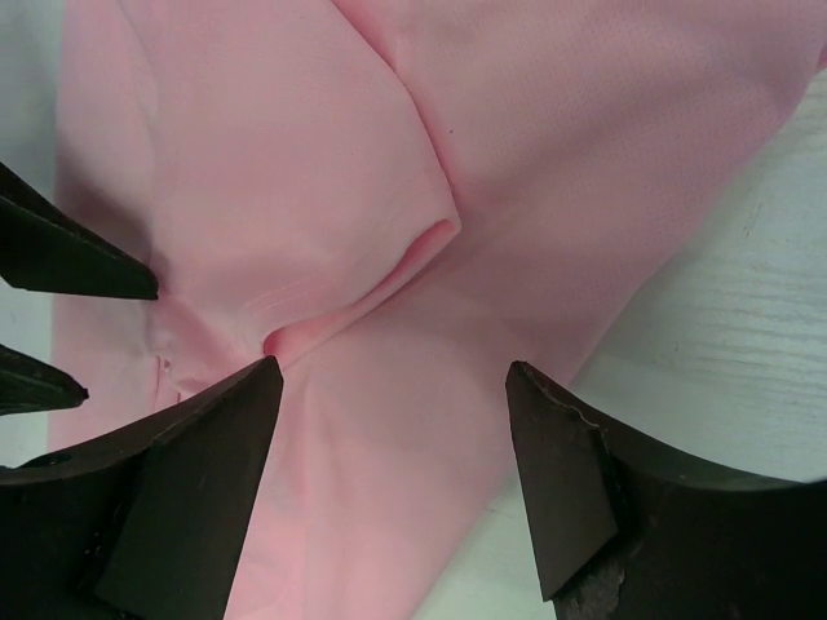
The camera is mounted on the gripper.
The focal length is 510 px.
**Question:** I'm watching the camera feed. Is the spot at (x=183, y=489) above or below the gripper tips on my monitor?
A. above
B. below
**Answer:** B.

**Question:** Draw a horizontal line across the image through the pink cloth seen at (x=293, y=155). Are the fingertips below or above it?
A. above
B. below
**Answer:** B.

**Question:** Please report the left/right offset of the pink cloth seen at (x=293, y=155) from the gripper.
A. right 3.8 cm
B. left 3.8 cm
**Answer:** B.

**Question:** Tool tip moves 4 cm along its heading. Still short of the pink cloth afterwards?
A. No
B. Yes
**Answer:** B.

